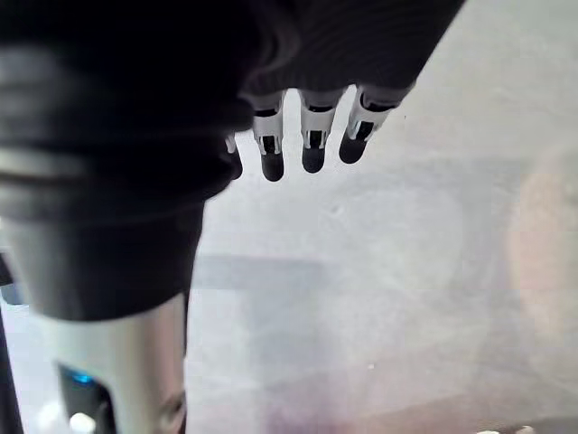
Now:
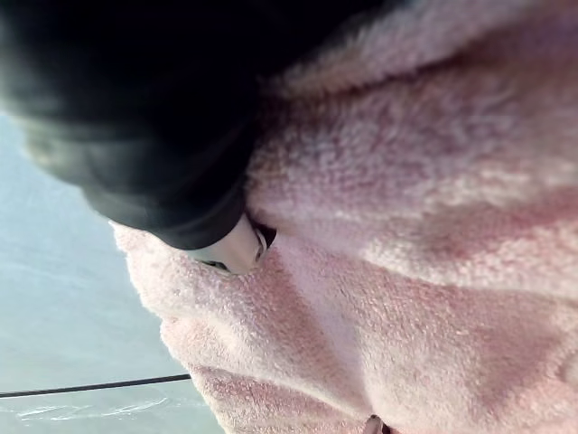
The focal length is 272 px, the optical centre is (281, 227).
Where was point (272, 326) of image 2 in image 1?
out of view
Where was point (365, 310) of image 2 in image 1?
out of view
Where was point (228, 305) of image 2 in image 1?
out of view
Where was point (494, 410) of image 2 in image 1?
out of view
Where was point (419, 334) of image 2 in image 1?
out of view
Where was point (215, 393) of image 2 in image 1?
out of view
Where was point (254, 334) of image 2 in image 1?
out of view
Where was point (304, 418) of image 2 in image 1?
out of view
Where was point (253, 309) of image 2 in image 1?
out of view
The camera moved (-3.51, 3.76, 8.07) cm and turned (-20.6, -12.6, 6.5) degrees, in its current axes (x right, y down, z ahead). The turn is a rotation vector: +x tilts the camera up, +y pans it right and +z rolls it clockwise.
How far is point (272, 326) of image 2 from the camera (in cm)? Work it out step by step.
In image 1: out of view, so can't triangulate
Estimated depth ≈ 11.1 cm
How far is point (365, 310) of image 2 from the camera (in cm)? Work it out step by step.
In image 1: out of view, so can't triangulate
Estimated depth ≈ 10.5 cm
